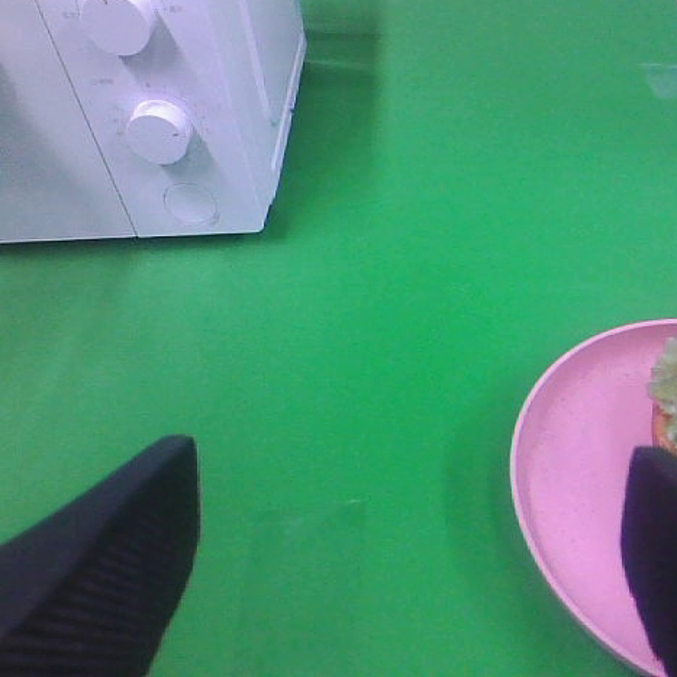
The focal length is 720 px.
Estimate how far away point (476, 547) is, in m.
0.363
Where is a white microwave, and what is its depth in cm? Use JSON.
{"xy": [122, 108], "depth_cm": 44.2}
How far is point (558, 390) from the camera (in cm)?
40.8
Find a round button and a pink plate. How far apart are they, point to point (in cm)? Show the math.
Round button: pixel (158, 132), depth ~ 43.7 cm
Pink plate: pixel (583, 422), depth ~ 40.4 cm
Difference in the image plane ~ 30.0 cm
Depth difference = 43.7 - 40.4 = 3.3 cm
Total distance = sqrt(difference in the image plane**2 + depth difference**2) = sqrt(30.0**2 + 3.3**2) = 30.2 cm
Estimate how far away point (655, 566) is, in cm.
10.7
